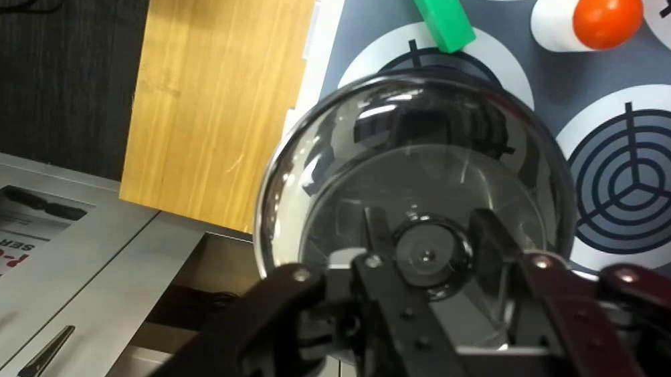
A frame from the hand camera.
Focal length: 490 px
Checking: how far is the round knob at pixel [428, 255] from my camera right now? Use centimeters. Leave out the unit.
=> 17.0
How far is the point at [194, 88] from me, looking through this camera? Use centimeters. Leave out the unit.
=> 79.0
Between the point at [236, 99] and the point at [45, 343], what's closest to the camera?
=> point at [45, 343]
How far off is the point at [168, 92] from whoever took this picture? Use centimeters. Leave out the unit.
=> 79.0
